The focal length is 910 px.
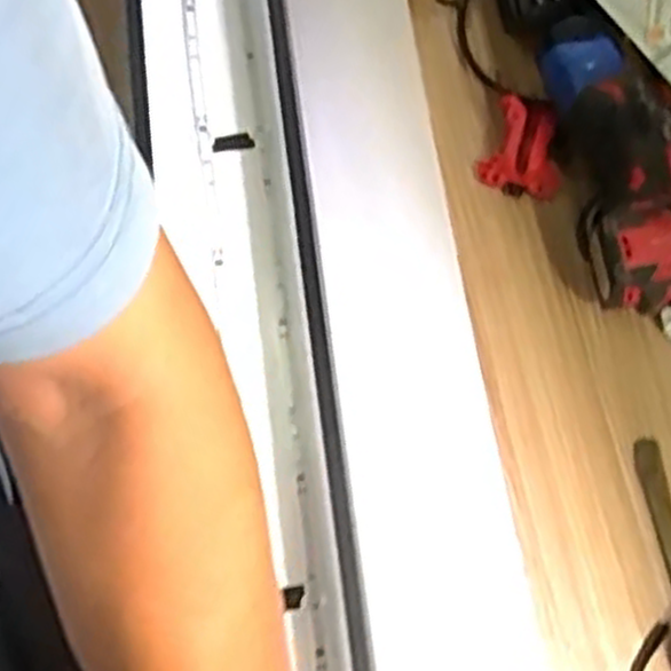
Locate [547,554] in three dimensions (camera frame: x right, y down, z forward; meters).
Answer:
(0.131, 0.135, 0.546)

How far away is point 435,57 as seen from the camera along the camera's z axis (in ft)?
2.20

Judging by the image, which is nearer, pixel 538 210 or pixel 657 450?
pixel 657 450

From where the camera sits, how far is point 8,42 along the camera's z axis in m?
0.22

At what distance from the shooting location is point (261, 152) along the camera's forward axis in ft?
2.04

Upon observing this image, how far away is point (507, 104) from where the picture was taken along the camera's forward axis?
623mm

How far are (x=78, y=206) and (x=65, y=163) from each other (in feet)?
0.04

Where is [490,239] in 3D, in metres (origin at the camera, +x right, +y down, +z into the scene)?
(0.109, -0.067, 0.630)

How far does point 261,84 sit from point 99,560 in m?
0.40

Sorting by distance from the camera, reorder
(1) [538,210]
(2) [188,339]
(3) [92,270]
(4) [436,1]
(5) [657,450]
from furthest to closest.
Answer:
1. (4) [436,1]
2. (1) [538,210]
3. (5) [657,450]
4. (2) [188,339]
5. (3) [92,270]

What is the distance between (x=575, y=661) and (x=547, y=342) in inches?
7.92

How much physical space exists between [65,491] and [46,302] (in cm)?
8.2

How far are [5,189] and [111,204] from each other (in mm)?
32

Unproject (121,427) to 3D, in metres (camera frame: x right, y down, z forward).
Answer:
(-0.064, 0.028, 0.292)

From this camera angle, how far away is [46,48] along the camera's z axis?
0.23 m

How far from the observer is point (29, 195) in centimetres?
23.3

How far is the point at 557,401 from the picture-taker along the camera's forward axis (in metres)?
0.58

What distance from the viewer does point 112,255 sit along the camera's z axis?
10.33 inches

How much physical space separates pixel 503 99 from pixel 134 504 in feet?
1.42

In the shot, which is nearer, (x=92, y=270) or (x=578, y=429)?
(x=92, y=270)

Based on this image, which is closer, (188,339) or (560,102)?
(188,339)

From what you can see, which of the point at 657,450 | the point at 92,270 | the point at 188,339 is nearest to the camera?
the point at 92,270

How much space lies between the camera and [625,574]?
1.756 feet
